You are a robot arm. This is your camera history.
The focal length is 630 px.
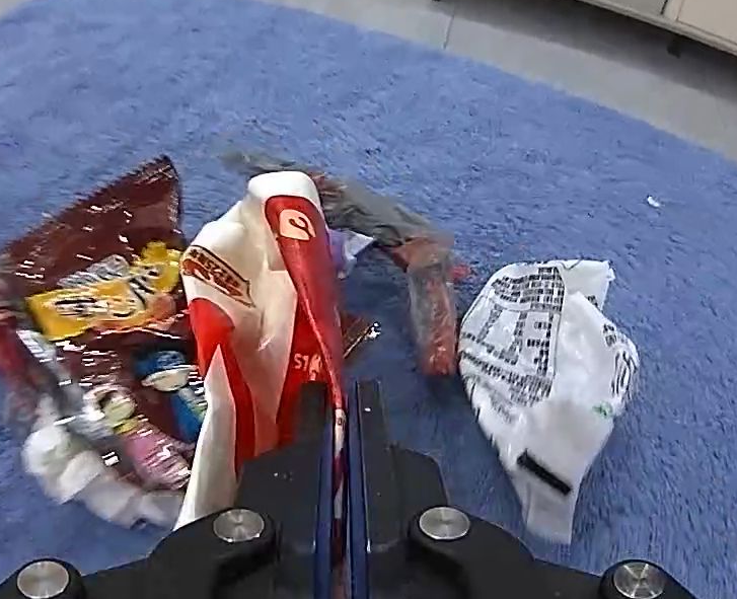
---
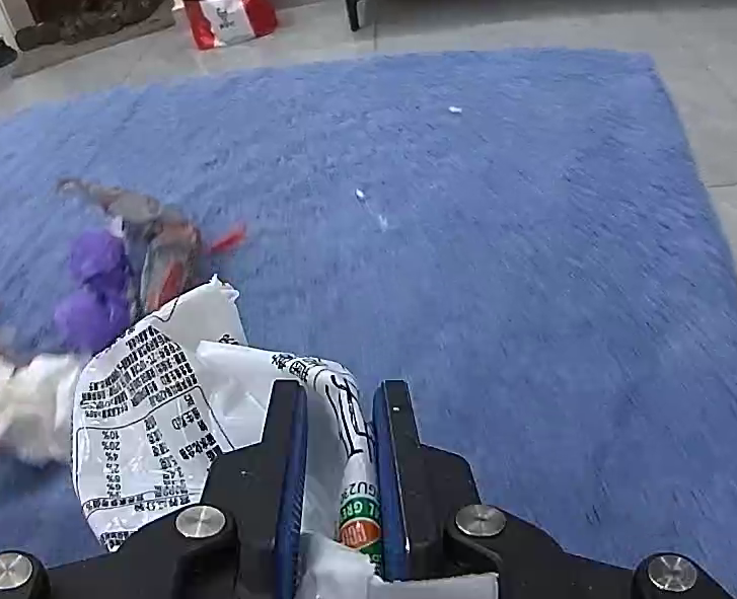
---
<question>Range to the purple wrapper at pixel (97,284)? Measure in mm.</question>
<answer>282</answer>
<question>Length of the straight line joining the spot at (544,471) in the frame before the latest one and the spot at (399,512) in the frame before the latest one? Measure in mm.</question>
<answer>87</answer>
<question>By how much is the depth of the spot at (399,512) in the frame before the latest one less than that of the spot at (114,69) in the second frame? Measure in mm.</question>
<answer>1766</answer>
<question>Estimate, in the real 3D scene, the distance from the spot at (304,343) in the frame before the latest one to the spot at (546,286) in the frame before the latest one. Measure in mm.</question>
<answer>130</answer>
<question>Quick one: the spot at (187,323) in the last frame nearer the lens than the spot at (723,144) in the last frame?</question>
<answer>yes</answer>
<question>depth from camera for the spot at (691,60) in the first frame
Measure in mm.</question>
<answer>1575</answer>
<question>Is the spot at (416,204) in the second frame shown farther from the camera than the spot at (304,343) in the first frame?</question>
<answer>yes</answer>
